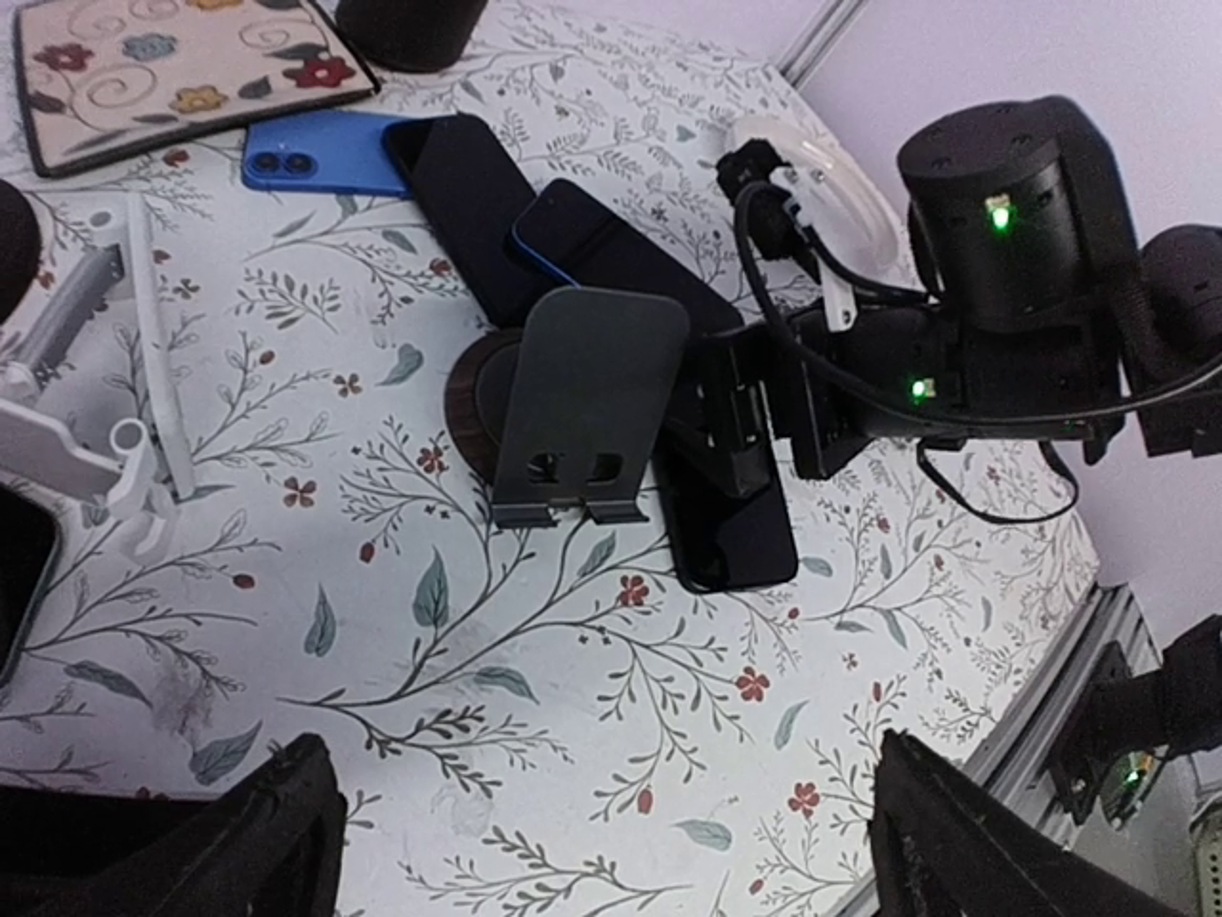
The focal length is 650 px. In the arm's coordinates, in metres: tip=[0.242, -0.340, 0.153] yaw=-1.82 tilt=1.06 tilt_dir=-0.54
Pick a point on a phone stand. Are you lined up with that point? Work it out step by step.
Phone stand: at (583, 392)
Going straight down, the gripper lands at: (421, 785)
Offset right in the picture ≈ 0.035 m
Offset up in the picture ≈ 0.144 m
Picture right, in the arm's axes = (cos(yaw), sin(yaw)) = (cos(-1.82), sin(-1.82)) = (-0.247, -0.969)
Picture up, in the arm's axes = (-sin(yaw), cos(yaw)) = (0.969, -0.247)
Move = offset right × picture right + offset up × picture up = 0.035 × (-0.247, -0.969) + 0.144 × (0.969, -0.247) = (0.131, -0.069) m
Target = tip + move = (0.242, -0.340) + (0.131, -0.069) = (0.373, -0.409) m
Distance to move = √(0.131² + (-0.069)²) = 0.148 m
Lined up (within 0.02 m)? 0.148 ≥ 0.02, so no
